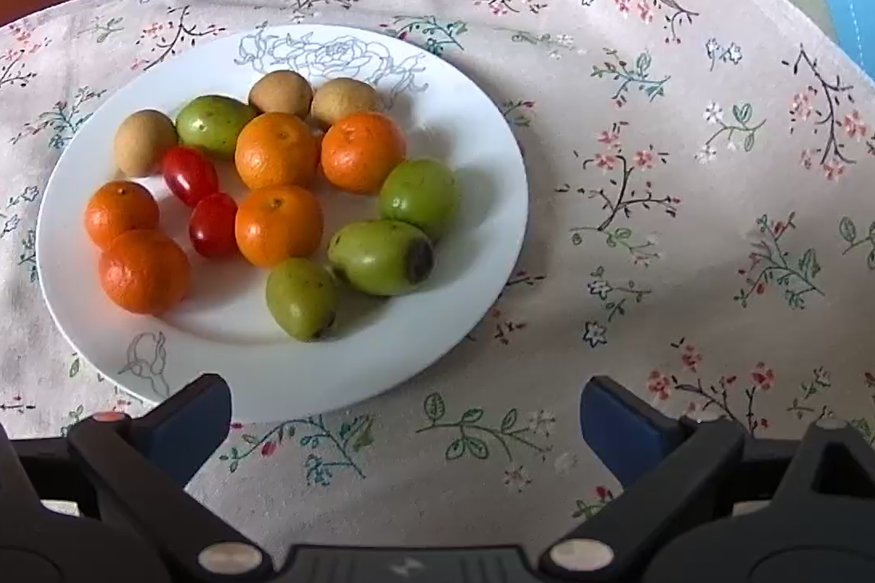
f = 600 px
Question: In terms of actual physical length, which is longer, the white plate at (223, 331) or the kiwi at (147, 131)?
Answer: white plate

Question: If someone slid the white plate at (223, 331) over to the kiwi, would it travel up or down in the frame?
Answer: up

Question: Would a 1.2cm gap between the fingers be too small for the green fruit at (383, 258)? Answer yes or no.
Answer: yes

